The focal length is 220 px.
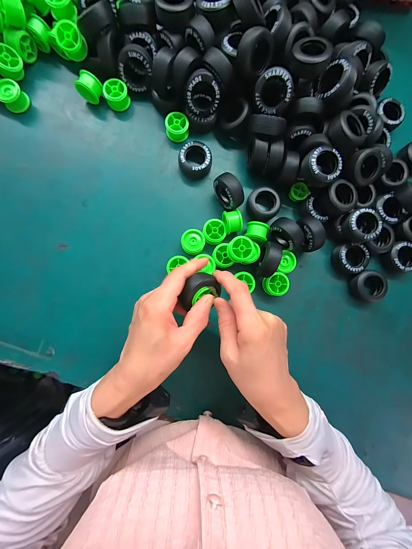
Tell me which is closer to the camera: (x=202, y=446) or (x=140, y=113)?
(x=202, y=446)

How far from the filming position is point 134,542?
0.524ft

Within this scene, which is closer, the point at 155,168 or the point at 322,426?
the point at 322,426

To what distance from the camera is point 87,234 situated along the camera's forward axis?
313 millimetres

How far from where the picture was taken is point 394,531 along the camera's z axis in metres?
0.222

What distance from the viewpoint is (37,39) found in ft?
1.017

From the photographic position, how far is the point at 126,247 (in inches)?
12.67

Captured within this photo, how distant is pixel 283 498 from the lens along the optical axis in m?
0.195

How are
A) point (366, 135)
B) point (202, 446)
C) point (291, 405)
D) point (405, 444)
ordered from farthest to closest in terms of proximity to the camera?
point (405, 444)
point (366, 135)
point (202, 446)
point (291, 405)

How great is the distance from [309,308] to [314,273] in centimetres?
5.7

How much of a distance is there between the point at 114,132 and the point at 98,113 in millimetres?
41

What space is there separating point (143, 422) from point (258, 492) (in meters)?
0.130

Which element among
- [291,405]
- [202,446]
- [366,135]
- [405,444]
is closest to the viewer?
[291,405]

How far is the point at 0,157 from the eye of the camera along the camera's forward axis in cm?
31.8

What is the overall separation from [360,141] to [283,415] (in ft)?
1.132

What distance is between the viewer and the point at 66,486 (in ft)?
0.685

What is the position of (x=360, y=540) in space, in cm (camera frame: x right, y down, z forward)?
(15.5, 26.7, 21.7)

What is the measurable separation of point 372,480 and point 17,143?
64.1 centimetres

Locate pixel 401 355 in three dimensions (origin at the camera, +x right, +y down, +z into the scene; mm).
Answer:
(313, 129, 345)

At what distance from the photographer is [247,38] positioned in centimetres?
26.1

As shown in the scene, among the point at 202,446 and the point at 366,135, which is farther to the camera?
the point at 366,135

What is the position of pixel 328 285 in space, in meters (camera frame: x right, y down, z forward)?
(0.194, 0.017, 0.341)

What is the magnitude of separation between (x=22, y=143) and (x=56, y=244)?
164mm
